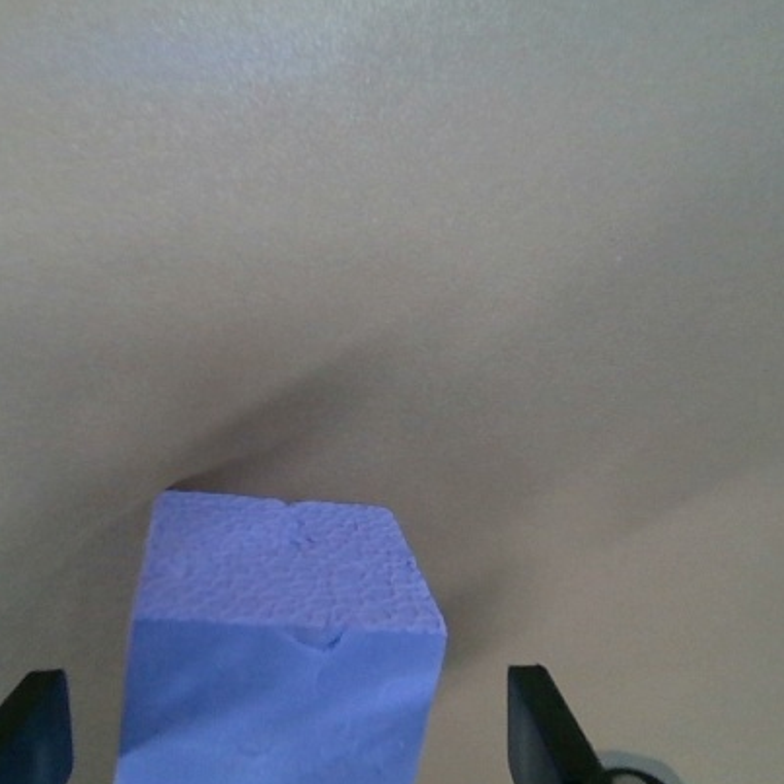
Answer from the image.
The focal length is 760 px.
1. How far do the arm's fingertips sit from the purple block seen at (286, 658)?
3 cm
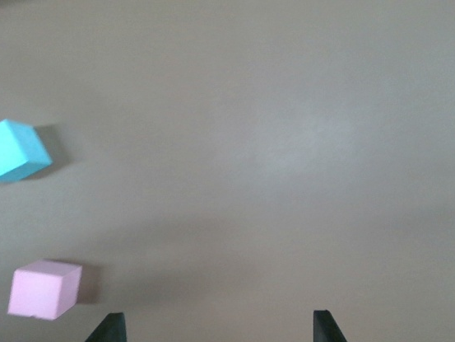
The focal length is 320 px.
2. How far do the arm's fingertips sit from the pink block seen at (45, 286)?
37 cm
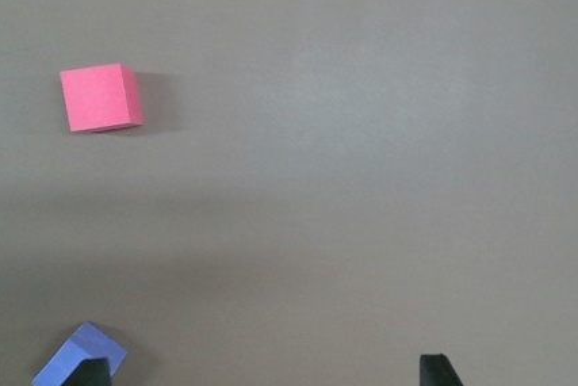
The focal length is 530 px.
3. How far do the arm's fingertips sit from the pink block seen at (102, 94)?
42 cm
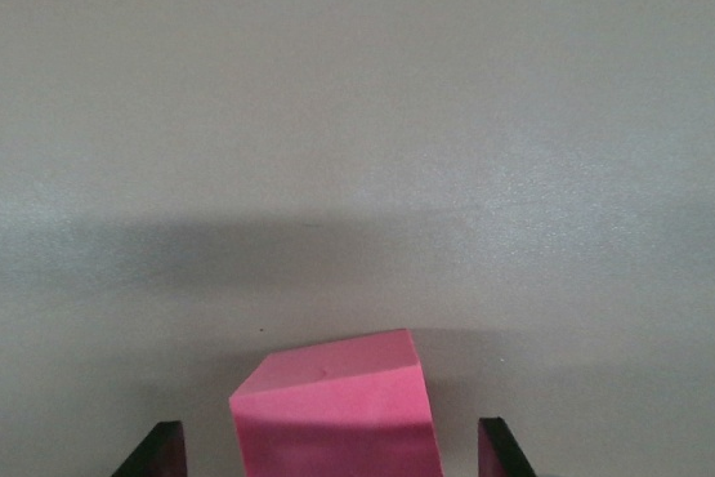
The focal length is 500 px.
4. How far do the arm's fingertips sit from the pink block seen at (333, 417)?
2 cm
